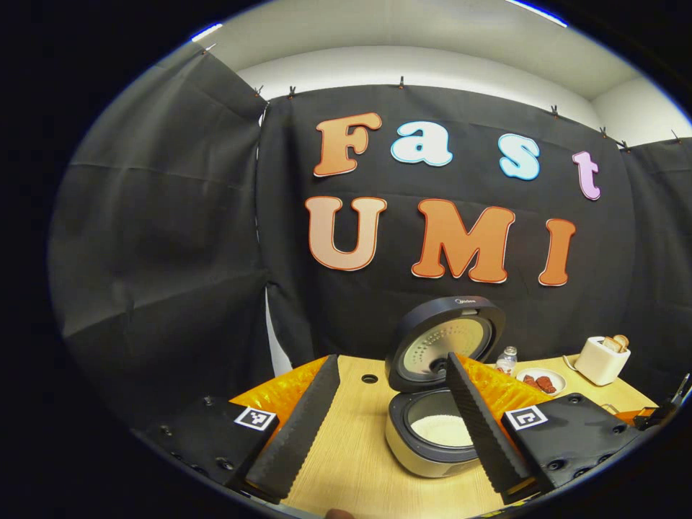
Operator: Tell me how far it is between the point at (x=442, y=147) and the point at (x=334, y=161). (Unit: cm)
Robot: ~41.7 cm
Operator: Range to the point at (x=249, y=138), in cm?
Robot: ~83.0 cm
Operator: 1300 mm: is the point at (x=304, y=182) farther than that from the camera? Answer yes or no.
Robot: No
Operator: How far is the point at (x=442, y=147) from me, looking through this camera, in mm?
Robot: ~708 mm
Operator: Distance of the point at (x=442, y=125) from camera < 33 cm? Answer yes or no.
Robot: No
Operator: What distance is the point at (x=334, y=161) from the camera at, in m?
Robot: ~0.824 m
